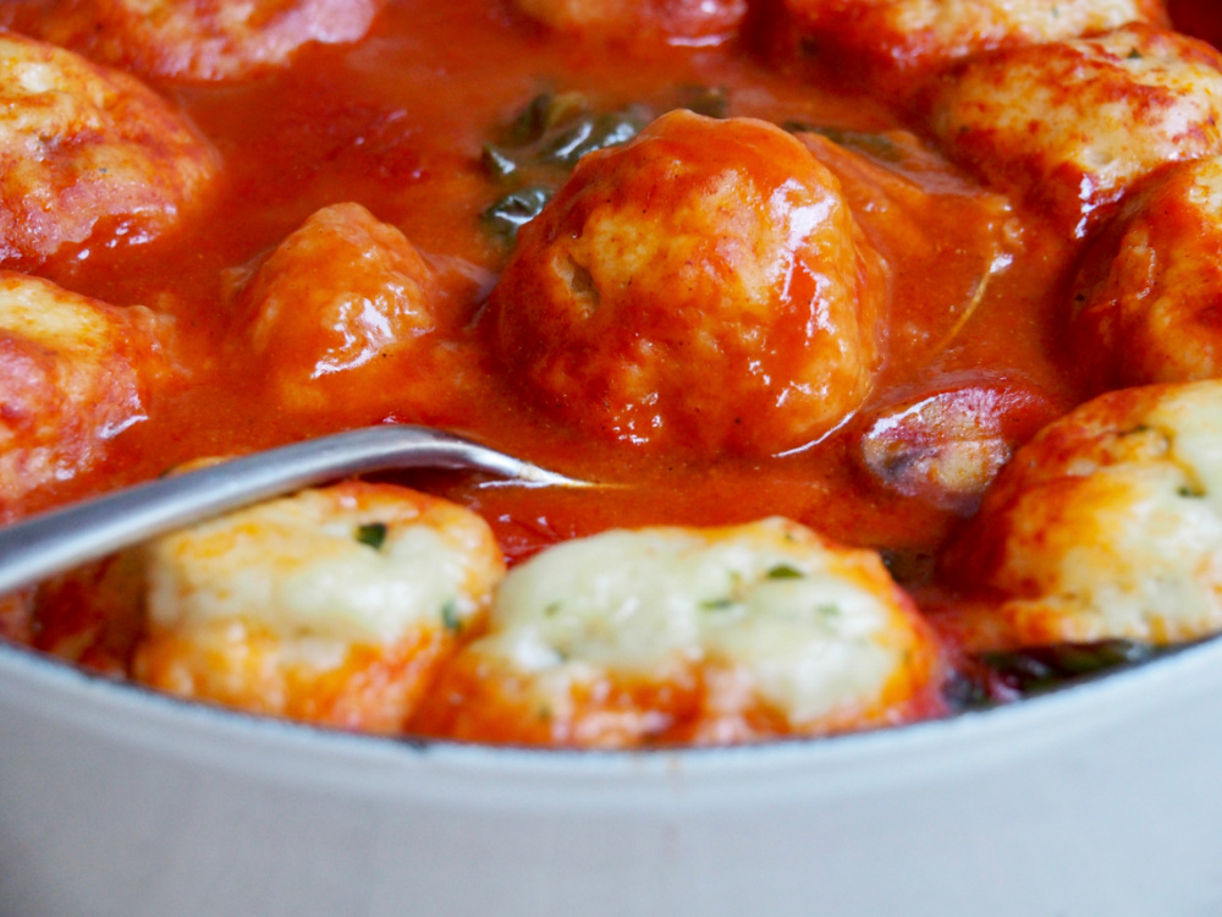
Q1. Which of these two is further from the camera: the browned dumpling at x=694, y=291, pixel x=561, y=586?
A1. The browned dumpling at x=694, y=291

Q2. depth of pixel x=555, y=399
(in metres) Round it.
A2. 0.27 metres

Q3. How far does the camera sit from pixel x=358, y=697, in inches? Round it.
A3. 8 inches

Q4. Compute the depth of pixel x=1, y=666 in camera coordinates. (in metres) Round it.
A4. 0.19 metres

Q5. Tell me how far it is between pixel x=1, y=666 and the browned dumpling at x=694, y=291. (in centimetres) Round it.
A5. 11 centimetres

